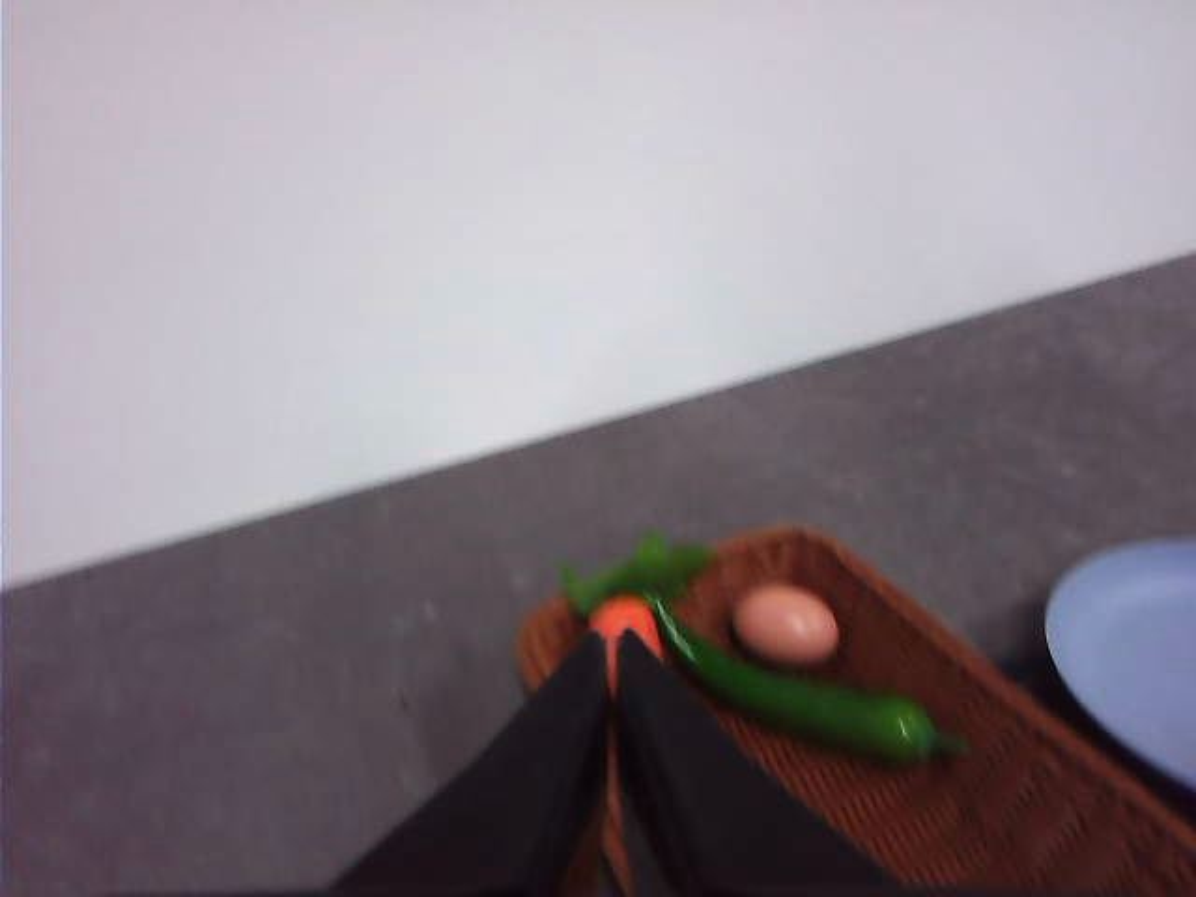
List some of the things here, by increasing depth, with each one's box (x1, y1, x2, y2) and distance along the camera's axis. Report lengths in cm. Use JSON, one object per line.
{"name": "brown tray", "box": [518, 529, 1196, 897], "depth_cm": 37.2}
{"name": "pink egg", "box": [733, 583, 839, 667], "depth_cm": 47.7}
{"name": "light blue plate", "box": [1046, 538, 1196, 790], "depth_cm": 49.8}

